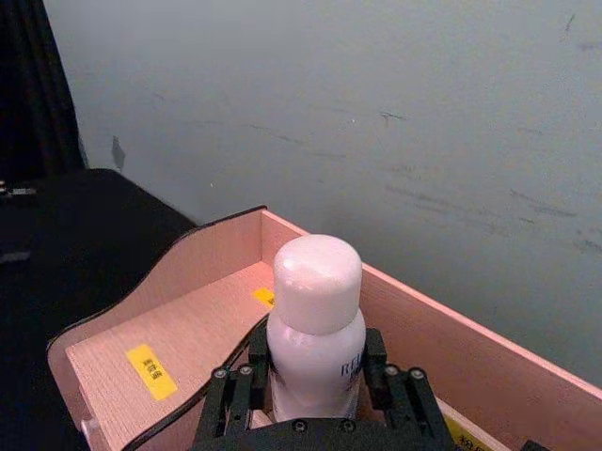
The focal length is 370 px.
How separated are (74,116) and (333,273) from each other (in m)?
0.947

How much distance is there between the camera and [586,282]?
24.0cm

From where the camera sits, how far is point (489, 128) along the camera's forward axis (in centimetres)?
24.9

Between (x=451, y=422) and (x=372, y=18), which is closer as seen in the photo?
(x=451, y=422)

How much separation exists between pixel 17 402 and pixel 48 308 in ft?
0.407

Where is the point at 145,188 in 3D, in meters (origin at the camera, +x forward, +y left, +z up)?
(0.713, 0.296, 0.072)

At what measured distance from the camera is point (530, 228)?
253 mm

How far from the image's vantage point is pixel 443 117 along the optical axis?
10.59 inches

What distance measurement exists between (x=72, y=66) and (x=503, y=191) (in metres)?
0.850

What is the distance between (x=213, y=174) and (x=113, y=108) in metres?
0.322

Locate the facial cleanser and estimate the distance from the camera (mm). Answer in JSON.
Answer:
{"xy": [319, 329], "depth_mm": 134}

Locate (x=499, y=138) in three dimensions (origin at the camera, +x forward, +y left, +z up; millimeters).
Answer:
(248, -135, 59)

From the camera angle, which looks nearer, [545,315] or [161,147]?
[545,315]

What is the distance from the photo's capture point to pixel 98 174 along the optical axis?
2.520 ft

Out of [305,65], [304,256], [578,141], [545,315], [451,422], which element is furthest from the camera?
[305,65]

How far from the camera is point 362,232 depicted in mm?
362

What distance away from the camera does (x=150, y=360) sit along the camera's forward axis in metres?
0.245

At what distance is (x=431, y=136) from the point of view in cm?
28.1
